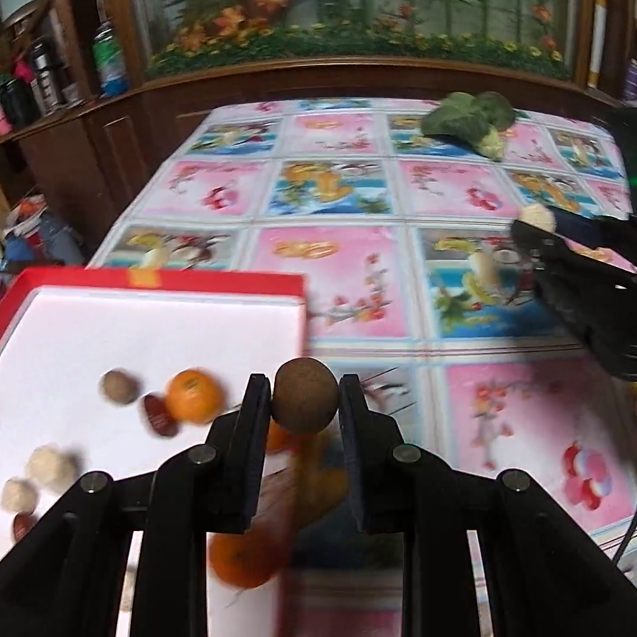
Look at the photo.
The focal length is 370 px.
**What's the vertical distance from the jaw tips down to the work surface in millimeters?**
79

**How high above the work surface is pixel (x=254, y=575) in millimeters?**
29

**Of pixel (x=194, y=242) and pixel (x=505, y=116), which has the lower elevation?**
pixel (x=194, y=242)

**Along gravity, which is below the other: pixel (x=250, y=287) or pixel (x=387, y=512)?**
pixel (x=250, y=287)

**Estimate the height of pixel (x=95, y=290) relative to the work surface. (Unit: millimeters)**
17

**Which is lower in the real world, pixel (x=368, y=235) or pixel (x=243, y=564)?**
pixel (x=368, y=235)

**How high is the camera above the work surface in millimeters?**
196

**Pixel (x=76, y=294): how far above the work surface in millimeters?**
15

